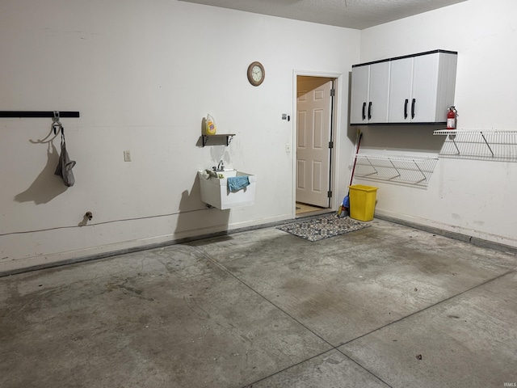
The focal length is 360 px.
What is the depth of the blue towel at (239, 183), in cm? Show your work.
Endpoints: (226, 183), (250, 183)
True span ≈ 26.2 cm
Span in the image = 250 - 226 = 24 px
Depth = focal length × true span / span in the image = 360 × 26.2 / 24 = 393.0 cm
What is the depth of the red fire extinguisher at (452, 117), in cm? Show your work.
Endpoints: (452, 105), (451, 129)
True span ≈ 28.2 cm
Span in the image = √((452 - 451)² + (129 - 105)²) = 24 px
Depth = focal length × true span / span in the image = 360 × 28.2 / 24 = 423.0 cm
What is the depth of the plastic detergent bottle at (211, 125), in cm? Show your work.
Endpoints: (209, 113), (211, 135)
True span ≈ 25.2 cm
Span in the image = √((211 - 209)² + (135 - 113)²) = 22 px
Depth = focal length × true span / span in the image = 360 × 25.2 / 22 = 412.4 cm
